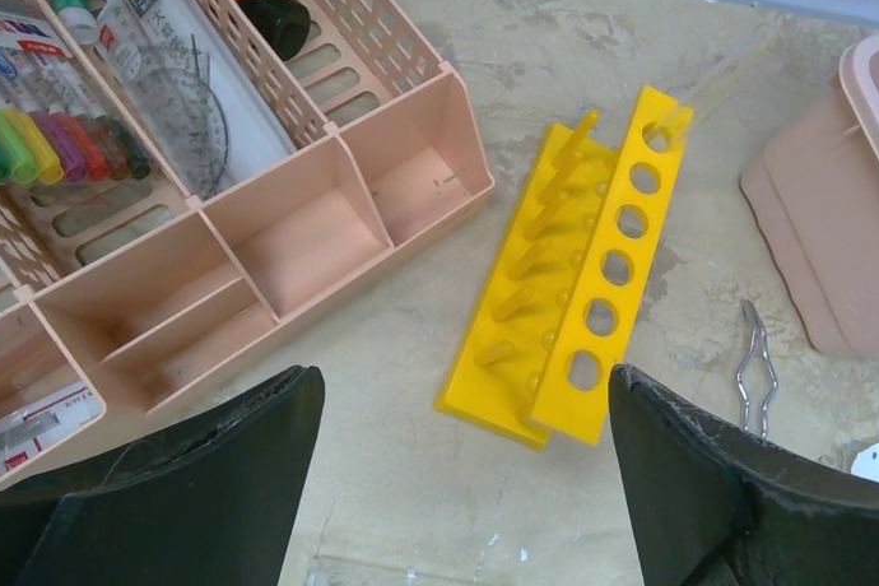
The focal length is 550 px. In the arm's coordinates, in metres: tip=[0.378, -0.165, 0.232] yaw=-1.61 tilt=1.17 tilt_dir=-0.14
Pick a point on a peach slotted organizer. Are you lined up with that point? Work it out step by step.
Peach slotted organizer: pixel (136, 300)
Spot straight below the gripper: (396, 431)
Gap right in the picture: about -0.150 m
Gap up in the picture: about 0.065 m
Picture right, in the arm's axes = (cos(yaw), sin(yaw)) = (cos(-1.61), sin(-1.61)) = (-0.039, -0.999)
Picture up, in the arm's axes = (-sin(yaw), cos(yaw)) = (0.999, -0.039)
Move = gap right * picture right + gap up * picture up = -0.150 * (-0.039, -0.999) + 0.065 * (0.999, -0.039) = (0.071, 0.147) m
New position = tip + move = (0.378, -0.165) + (0.071, 0.147) = (0.449, -0.018) m
Distance to move = sqrt(0.071^2 + 0.147^2) = 0.163 m
Lined up (within 0.02 m)? 0.163 >= 0.02, so no
